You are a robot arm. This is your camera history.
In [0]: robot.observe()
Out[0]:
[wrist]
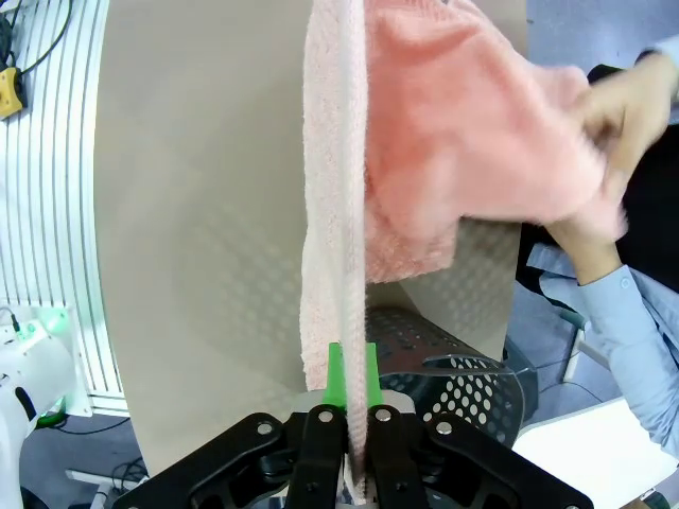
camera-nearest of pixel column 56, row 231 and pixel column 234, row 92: pixel column 234, row 92
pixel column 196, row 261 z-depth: 46.1 cm
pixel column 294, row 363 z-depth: 51.7 cm
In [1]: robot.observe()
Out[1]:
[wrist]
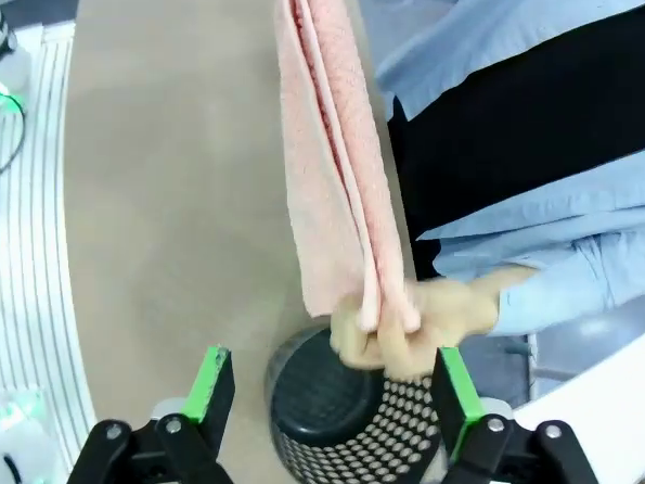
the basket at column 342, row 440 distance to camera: 58.4 cm
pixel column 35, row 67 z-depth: 67.0 cm
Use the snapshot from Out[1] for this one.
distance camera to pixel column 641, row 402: 89.2 cm
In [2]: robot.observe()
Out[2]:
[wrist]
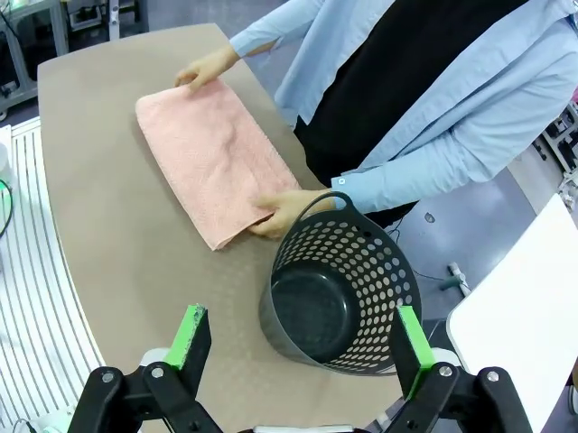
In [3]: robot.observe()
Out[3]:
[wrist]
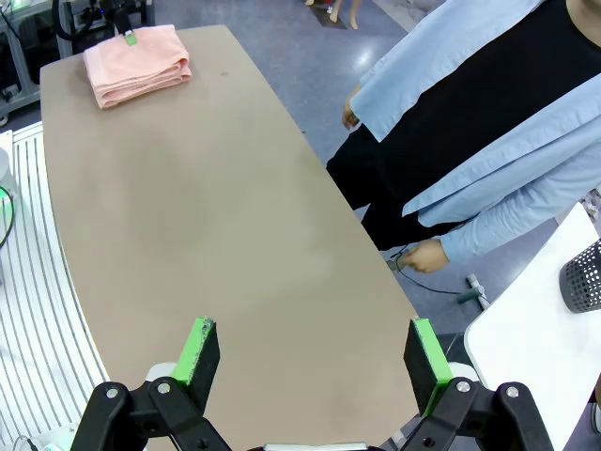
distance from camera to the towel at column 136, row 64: 68.7 cm
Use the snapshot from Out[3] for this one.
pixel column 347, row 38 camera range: 269.9 cm
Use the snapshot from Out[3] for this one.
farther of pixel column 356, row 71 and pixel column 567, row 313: pixel column 356, row 71
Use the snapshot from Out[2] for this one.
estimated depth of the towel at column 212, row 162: 65.8 cm
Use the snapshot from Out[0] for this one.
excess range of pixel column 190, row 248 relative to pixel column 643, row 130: 21.8 cm
